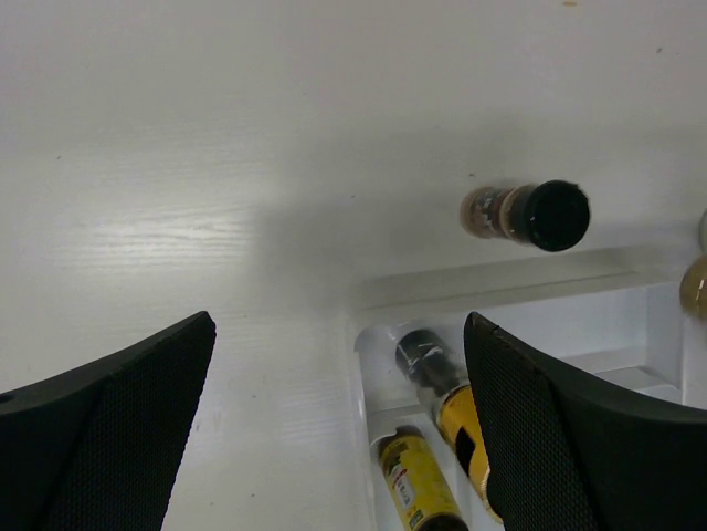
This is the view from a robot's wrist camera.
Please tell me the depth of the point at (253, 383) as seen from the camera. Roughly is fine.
Approx. 34 centimeters
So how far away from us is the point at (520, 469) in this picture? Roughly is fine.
Approx. 10 centimeters
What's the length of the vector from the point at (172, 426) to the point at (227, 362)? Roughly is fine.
Approx. 23 centimeters
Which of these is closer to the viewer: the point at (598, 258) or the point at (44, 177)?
The point at (44, 177)
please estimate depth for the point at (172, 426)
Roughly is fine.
Approx. 12 centimeters
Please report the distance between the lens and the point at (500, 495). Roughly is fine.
Approx. 11 centimeters
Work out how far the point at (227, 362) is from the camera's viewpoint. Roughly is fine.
Approx. 34 centimeters
